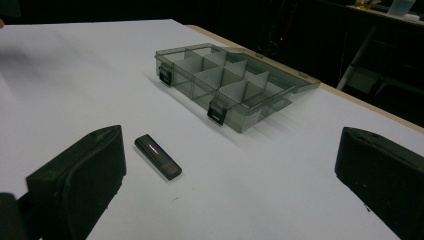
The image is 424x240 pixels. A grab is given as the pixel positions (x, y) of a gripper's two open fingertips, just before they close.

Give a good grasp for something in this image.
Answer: [[141, 167], [172, 149]]

